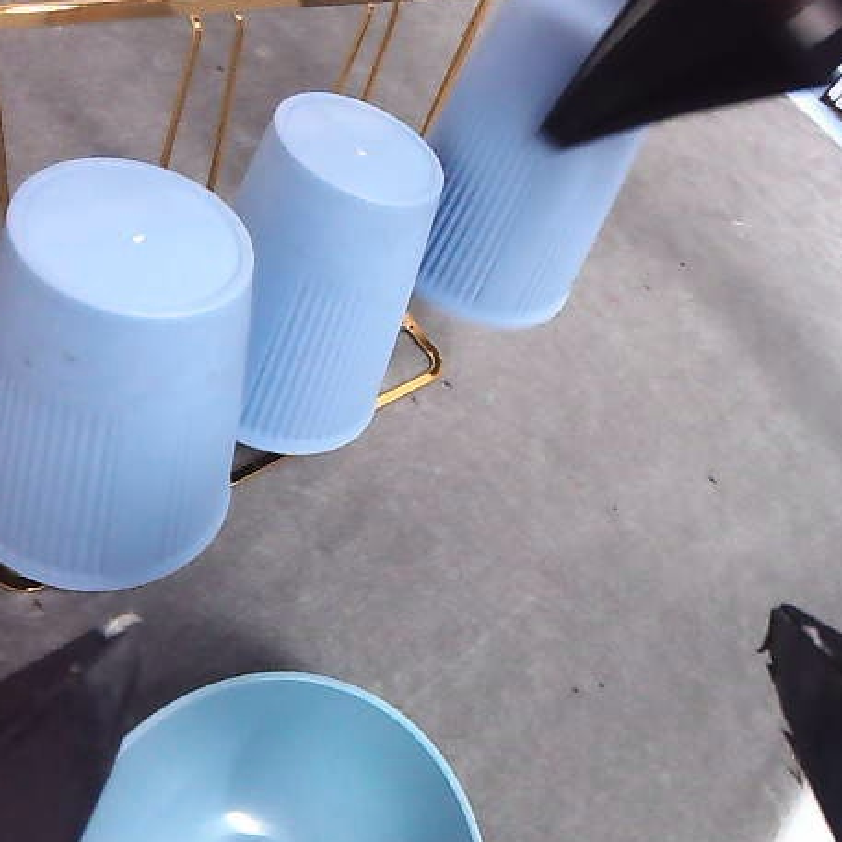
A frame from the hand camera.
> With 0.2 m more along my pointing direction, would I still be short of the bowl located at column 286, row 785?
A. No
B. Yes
A
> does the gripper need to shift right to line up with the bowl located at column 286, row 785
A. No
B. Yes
A
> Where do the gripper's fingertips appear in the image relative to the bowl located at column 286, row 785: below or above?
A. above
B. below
A
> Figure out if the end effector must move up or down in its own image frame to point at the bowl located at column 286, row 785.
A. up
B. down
B
